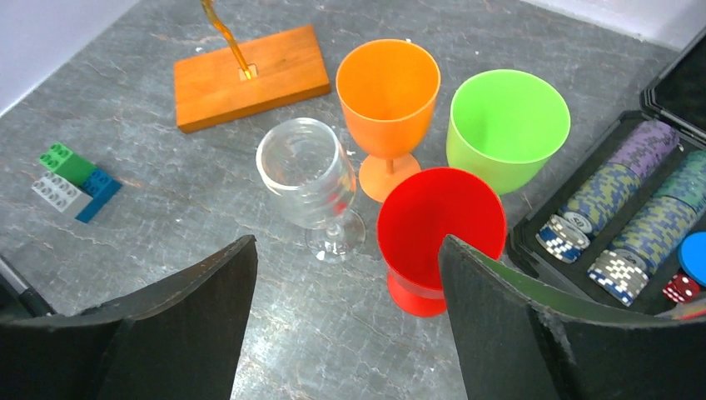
Input: Which way should a wrist camera swing, left or right, to re-center its view from the green cup near <510, 118> to the orange cup near <388, 77>?
Output: left
Input: If something is placed just right of the green cup near <510, 118> in the picture, is it on the side of the green cup near <510, 118> that faces the orange cup near <388, 77>?
Output: no
